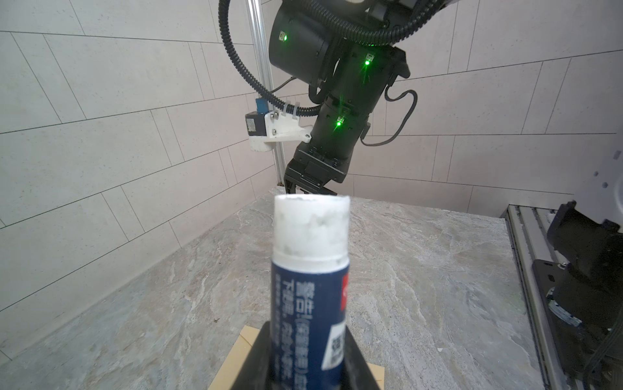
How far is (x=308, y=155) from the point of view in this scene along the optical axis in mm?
252

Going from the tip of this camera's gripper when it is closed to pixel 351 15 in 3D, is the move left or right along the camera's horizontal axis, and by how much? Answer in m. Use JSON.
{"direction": "right", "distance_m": 0.045}

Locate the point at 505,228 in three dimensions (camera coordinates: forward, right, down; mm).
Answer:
(485, 456, 44)

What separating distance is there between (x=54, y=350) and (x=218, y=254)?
31.0 centimetres

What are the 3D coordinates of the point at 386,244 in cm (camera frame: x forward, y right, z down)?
(49.6, 19.5, 7.9)

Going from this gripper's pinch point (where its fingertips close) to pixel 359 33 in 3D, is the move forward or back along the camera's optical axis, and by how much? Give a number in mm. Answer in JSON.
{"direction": "forward", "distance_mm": 97}

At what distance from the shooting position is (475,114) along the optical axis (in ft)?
1.697

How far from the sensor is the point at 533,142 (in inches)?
19.08

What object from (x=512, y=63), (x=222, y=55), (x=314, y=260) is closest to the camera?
(x=314, y=260)

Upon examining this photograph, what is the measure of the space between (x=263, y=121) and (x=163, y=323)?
1.257 feet

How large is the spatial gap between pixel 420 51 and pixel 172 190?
0.713m

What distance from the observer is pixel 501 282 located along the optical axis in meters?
0.375

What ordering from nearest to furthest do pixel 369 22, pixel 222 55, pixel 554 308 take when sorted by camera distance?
pixel 369 22, pixel 554 308, pixel 222 55

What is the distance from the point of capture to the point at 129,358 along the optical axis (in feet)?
1.151

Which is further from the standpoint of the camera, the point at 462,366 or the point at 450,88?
the point at 450,88

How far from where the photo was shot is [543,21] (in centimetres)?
41.3

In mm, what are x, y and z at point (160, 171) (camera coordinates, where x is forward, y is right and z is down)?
(564, -364, -87)

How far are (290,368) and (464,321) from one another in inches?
15.10

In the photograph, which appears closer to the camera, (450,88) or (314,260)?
(314,260)

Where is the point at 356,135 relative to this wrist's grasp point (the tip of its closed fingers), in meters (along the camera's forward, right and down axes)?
(0.161, 0.066, -0.130)

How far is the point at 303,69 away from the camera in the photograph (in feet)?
0.748

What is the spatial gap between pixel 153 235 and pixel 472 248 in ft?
2.468

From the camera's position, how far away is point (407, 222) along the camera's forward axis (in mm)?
554

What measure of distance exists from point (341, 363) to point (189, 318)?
428 millimetres

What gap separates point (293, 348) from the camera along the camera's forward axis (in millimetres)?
60

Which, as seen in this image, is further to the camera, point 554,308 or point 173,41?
point 173,41

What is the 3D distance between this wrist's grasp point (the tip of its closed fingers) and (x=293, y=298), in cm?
4.5
